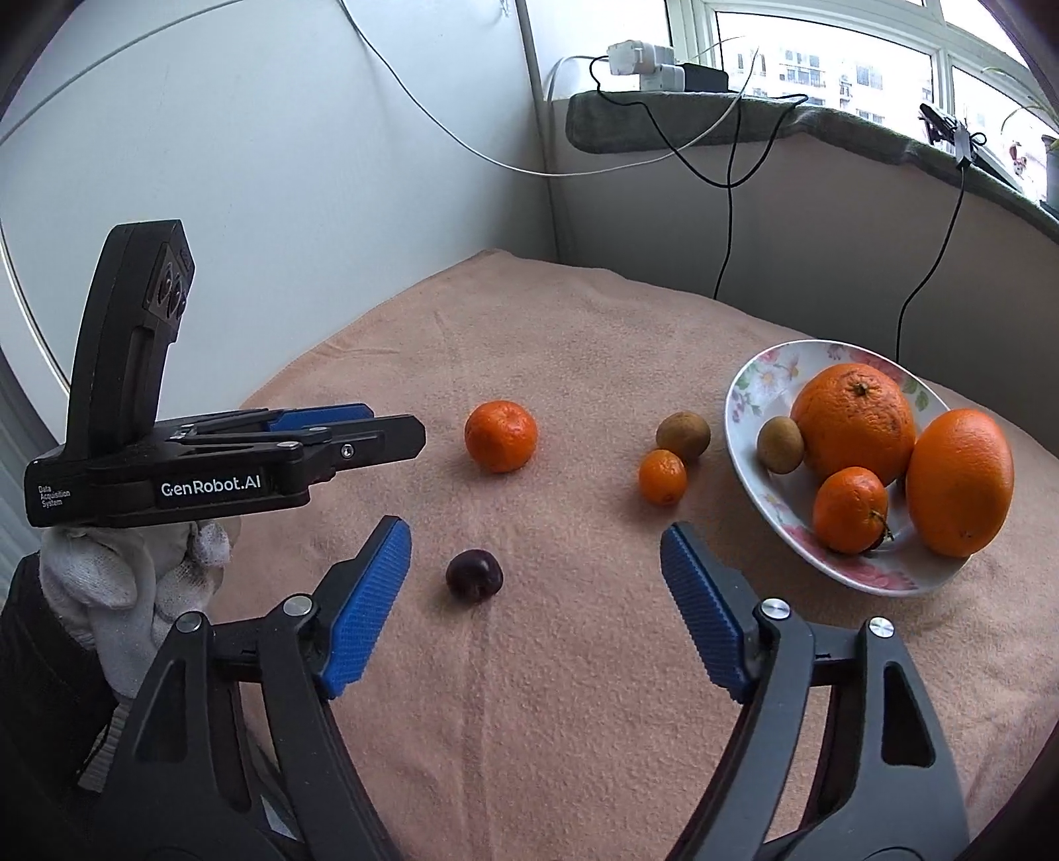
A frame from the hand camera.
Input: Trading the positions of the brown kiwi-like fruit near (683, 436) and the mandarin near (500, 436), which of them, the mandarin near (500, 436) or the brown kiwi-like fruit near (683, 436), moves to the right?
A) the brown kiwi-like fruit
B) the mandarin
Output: B)
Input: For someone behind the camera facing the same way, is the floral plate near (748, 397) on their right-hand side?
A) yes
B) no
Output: A)
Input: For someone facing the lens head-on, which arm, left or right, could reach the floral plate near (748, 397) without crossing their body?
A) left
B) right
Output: A)
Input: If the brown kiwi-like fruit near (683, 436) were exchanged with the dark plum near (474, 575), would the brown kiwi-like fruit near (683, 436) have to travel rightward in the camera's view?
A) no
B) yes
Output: A)
